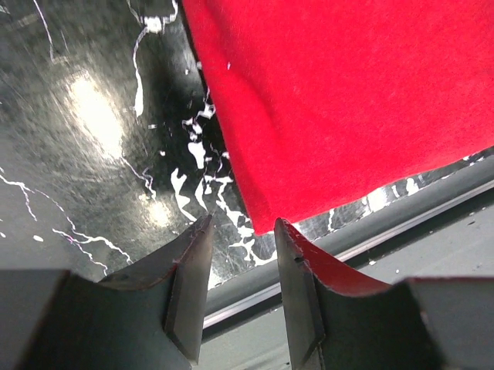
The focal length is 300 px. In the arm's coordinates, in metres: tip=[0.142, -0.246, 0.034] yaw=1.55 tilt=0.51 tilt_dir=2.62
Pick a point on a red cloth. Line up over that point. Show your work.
Red cloth: at (343, 98)
Spot straight below the gripper: (233, 203)
Offset right in the picture ≈ 0.050 m
Offset up in the picture ≈ 0.060 m
Picture right, in the arm's axes = (cos(yaw), sin(yaw)) = (cos(1.55), sin(1.55)) = (0.021, 1.000)
Picture up, in the arm's axes = (-sin(yaw), cos(yaw)) = (-1.000, 0.021)
Move = offset right · picture right + offset up · picture up = 0.050 · (0.021, 1.000) + 0.060 · (-1.000, 0.021) = (-0.059, 0.051) m
New position = tip + move = (0.142, -0.246) + (-0.059, 0.051) = (0.083, -0.195) m
Length of the move = √((-0.059)² + 0.051²) = 0.078 m
Lined up already (within 0.02 m)? 0.078 ≥ 0.02, so no
